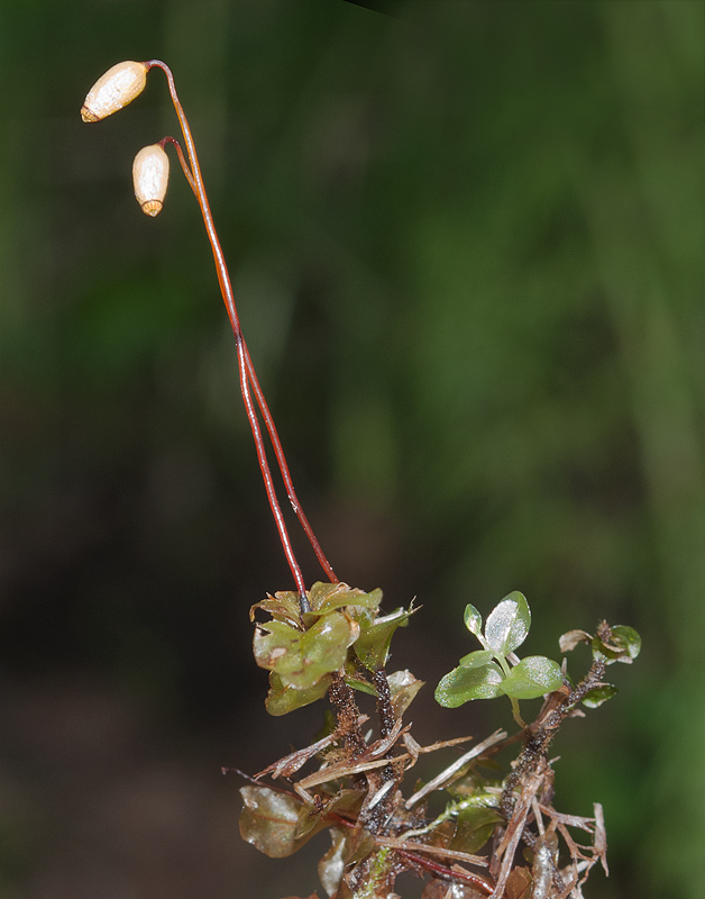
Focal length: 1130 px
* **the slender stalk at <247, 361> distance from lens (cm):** 6
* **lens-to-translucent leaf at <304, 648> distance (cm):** 5
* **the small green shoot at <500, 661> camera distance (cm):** 6
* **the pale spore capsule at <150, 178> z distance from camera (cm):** 6
